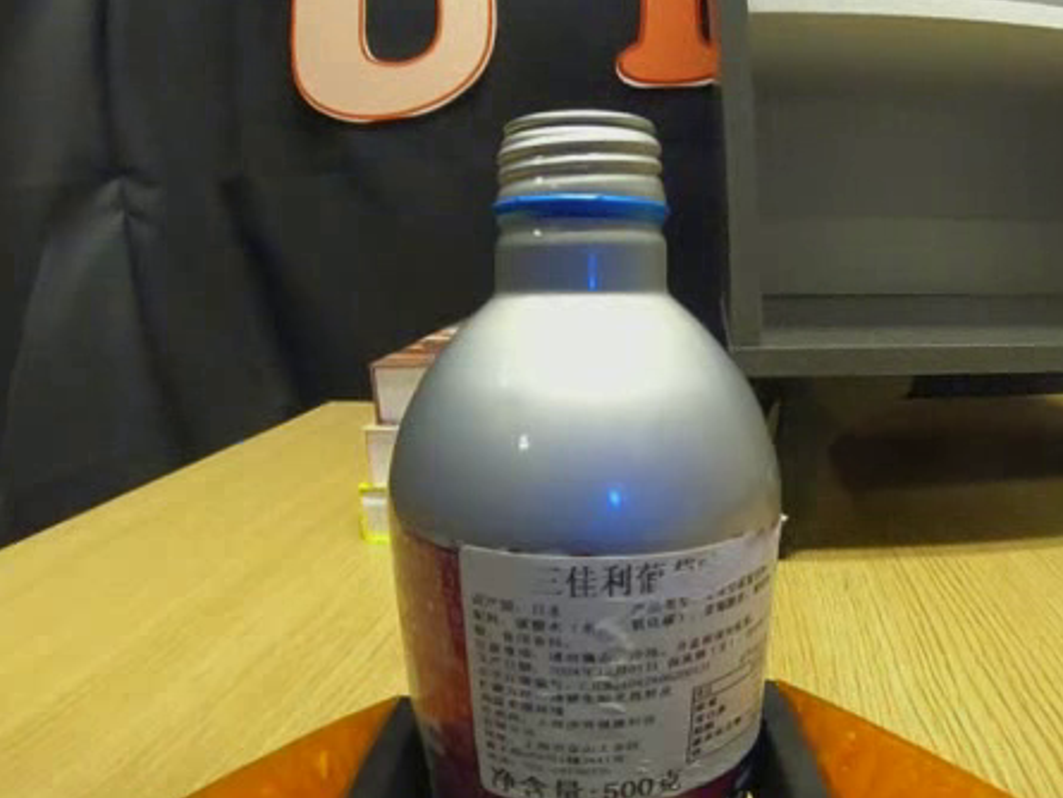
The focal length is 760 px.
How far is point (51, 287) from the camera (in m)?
0.765
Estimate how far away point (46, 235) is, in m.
0.756
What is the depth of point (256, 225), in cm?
89.7
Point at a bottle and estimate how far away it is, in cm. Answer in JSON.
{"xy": [581, 488], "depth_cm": 9.3}
